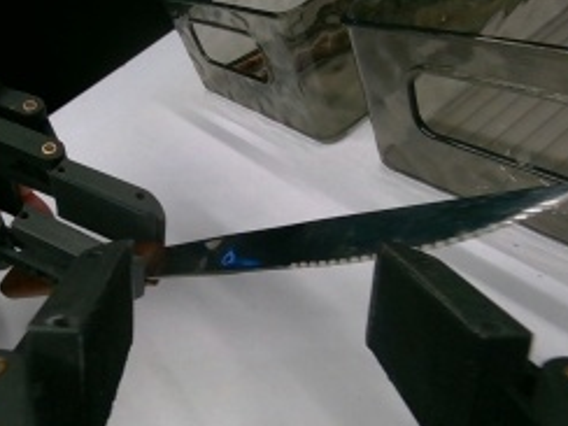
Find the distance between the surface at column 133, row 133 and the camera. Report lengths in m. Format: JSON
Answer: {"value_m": 0.376}
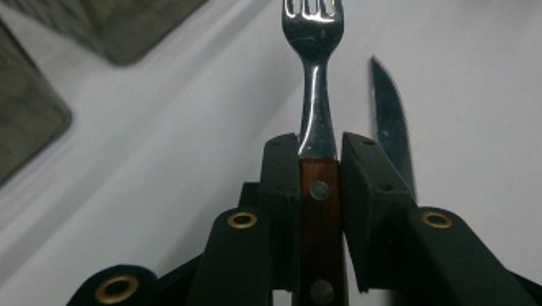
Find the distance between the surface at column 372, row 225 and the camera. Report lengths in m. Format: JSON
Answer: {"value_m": 0.076}
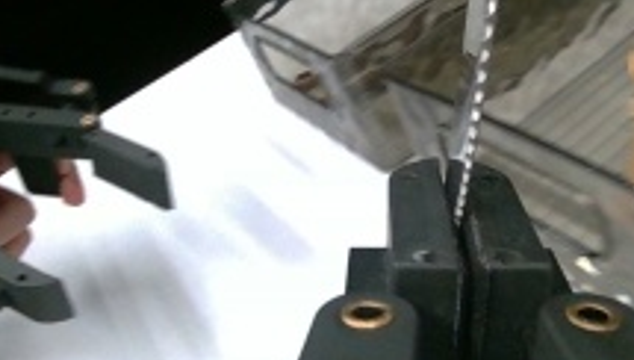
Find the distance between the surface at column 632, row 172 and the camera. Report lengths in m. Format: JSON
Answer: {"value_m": 0.273}
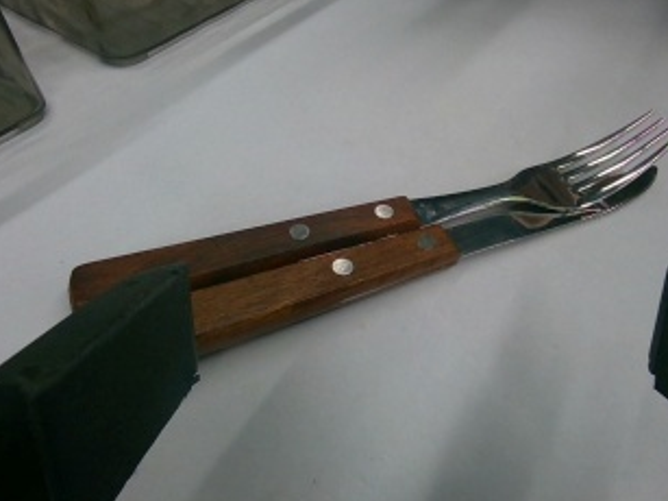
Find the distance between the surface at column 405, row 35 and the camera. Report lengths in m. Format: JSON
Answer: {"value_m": 0.230}
